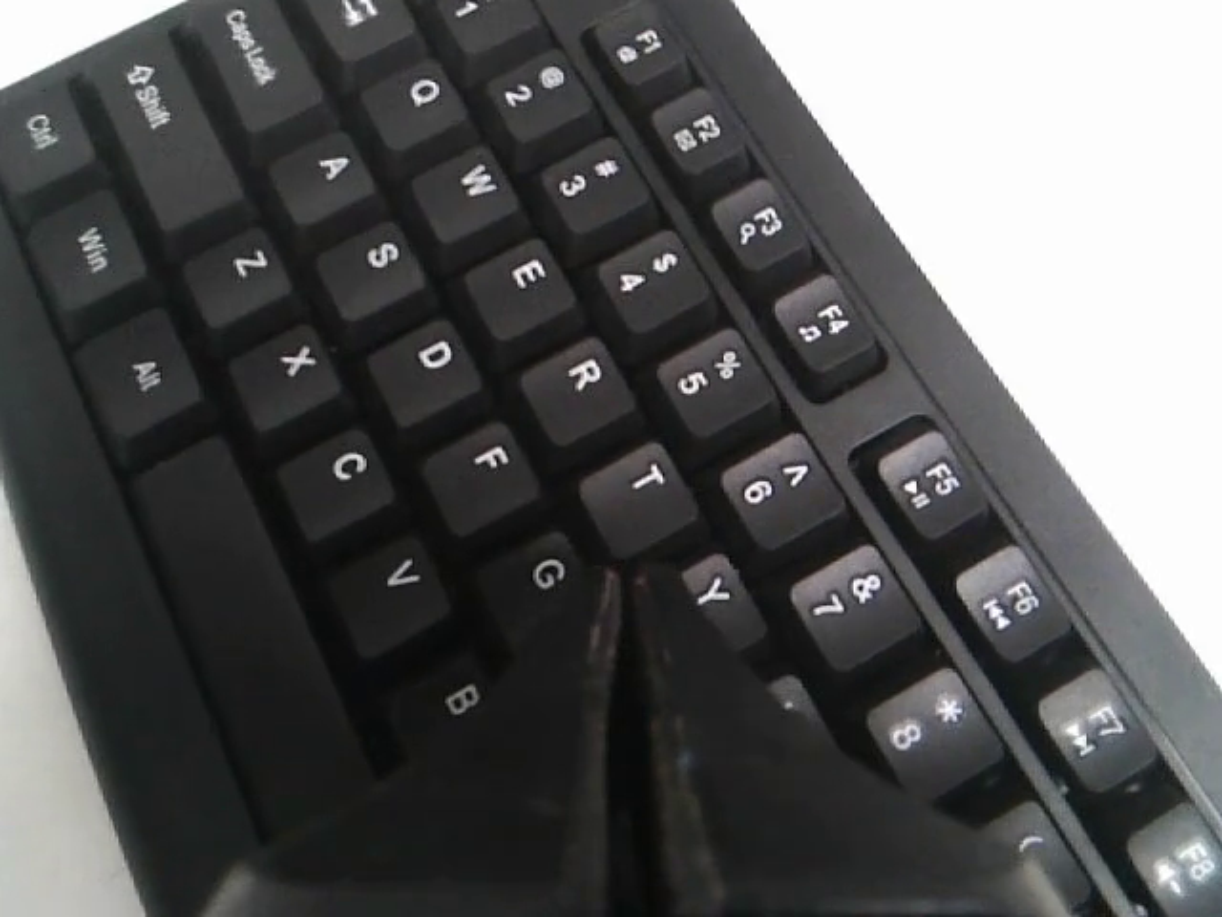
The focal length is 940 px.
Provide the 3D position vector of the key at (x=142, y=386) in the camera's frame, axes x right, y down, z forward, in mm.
(-72, -5, 146)
